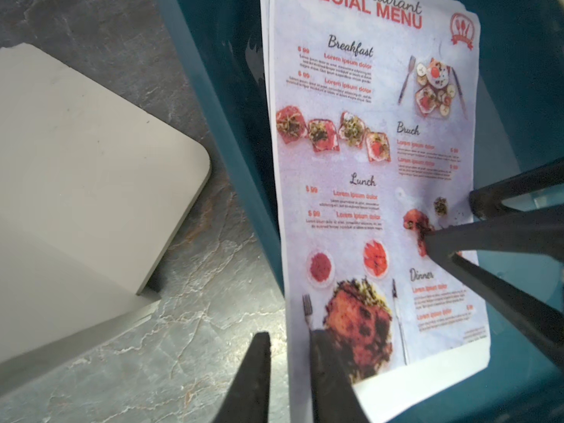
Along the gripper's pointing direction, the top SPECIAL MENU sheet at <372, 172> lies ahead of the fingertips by 7.7 cm.
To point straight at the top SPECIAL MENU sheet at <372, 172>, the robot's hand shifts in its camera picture up.
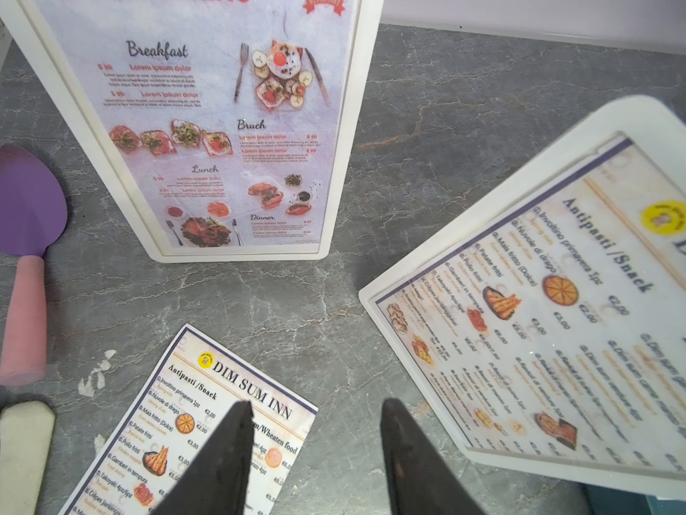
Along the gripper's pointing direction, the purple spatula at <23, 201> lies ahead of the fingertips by 20.0 cm.
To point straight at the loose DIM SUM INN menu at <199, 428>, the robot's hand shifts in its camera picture down.
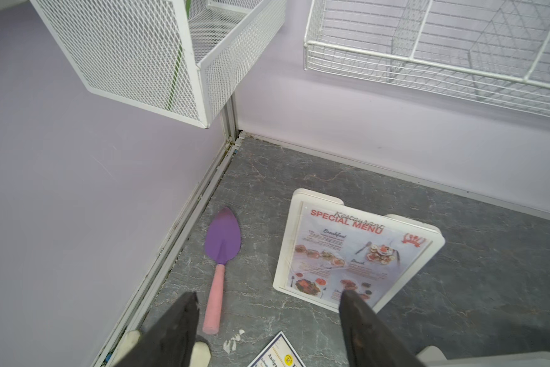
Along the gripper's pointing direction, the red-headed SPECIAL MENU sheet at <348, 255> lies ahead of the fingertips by 14.8 cm.
